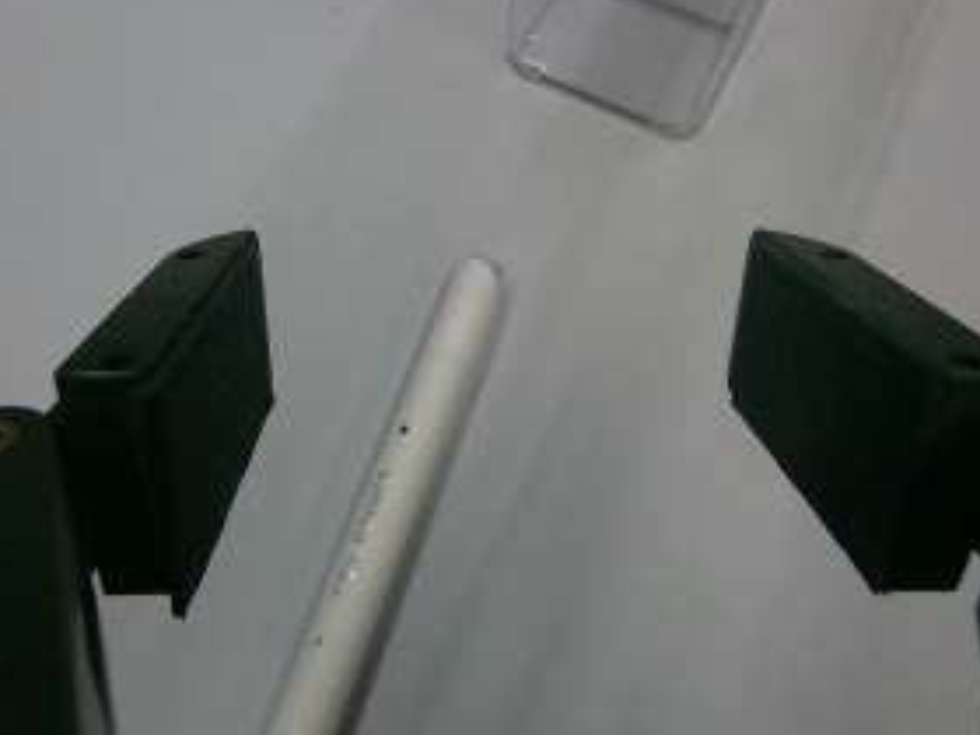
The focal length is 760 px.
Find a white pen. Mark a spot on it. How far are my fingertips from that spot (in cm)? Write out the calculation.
Where the fingertips would meet: at (481, 282), depth ≈ 10.8 cm
White pen: at (435, 400), depth ≈ 17.7 cm
Ahead = object depth - fingertip depth = 17.7 - 10.8 = 6.9 cm
Right of the fingertips ≈ -0.8 cm
Down from the fingertips ≈ 2.4 cm
Straight-line distance = sqrt(ahead^2 + right^2 + down^2) = sqrt(6.9^2 + (-0.8)^2 + 2.4^2) = 7.3 cm
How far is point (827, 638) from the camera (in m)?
0.17
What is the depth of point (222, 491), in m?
0.09
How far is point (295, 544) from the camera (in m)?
0.18
